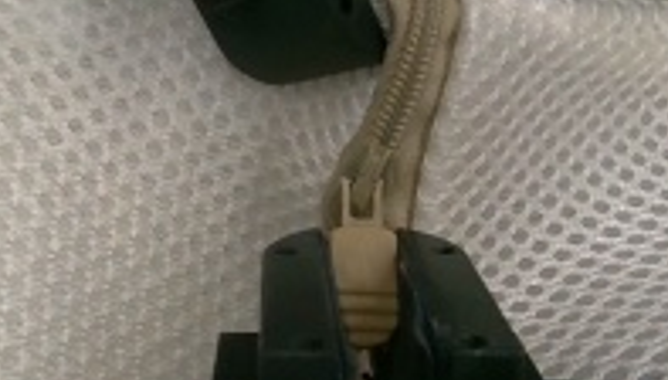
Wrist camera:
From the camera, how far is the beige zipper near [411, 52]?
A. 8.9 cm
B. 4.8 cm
A
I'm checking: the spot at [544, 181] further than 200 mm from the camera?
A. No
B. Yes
A
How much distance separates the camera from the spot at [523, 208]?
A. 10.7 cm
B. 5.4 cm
A
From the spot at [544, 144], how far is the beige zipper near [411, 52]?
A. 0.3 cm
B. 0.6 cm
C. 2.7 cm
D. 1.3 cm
C
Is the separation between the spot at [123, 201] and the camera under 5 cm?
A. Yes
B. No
B
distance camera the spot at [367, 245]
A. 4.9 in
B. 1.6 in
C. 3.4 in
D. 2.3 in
C
